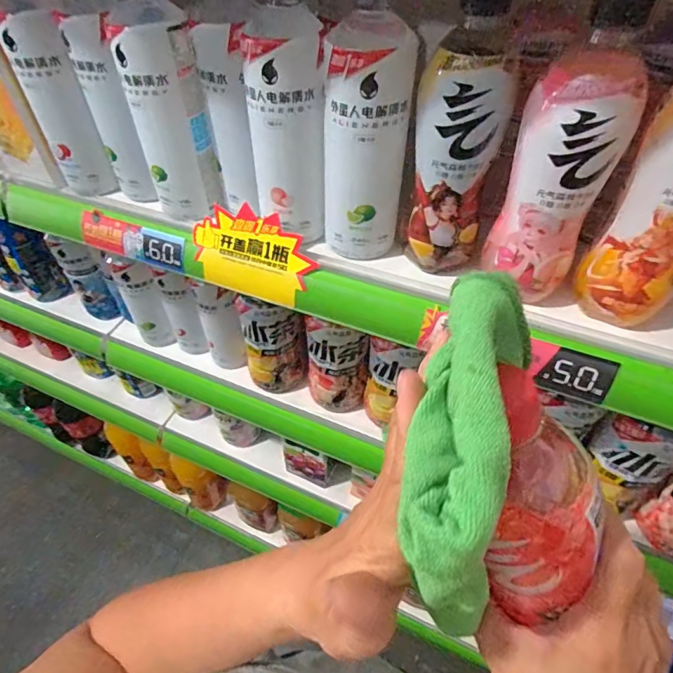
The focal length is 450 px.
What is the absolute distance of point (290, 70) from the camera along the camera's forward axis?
12.81 inches

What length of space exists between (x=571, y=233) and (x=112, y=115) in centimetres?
43.9

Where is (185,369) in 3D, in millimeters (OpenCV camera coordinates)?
(-283, 61, 829)

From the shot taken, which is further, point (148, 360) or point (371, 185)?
point (148, 360)

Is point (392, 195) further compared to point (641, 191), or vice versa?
point (392, 195)

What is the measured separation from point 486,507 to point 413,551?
0.03 meters

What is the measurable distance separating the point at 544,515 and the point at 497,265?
23.2 cm

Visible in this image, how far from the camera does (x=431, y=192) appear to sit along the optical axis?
356mm

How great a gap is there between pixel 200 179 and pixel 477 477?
40.8 cm

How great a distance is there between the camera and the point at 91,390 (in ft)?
3.86

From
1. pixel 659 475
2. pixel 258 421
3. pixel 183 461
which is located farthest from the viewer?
pixel 183 461

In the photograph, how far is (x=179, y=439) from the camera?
3.424ft

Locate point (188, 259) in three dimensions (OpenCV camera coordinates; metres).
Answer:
(-0.156, -0.081, 0.465)

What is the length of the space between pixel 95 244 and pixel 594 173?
50.6 cm

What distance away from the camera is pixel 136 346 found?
29.91 inches

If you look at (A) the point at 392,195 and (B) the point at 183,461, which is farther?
(B) the point at 183,461

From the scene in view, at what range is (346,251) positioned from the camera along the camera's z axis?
16.34 inches

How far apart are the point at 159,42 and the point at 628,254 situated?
1.306ft

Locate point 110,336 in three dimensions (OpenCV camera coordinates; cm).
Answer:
(-39.0, -0.1, 76.2)

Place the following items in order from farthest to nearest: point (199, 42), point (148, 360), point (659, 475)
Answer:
point (148, 360) → point (659, 475) → point (199, 42)

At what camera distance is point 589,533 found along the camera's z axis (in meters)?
0.18

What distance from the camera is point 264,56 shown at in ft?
1.05

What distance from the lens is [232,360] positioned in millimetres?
687
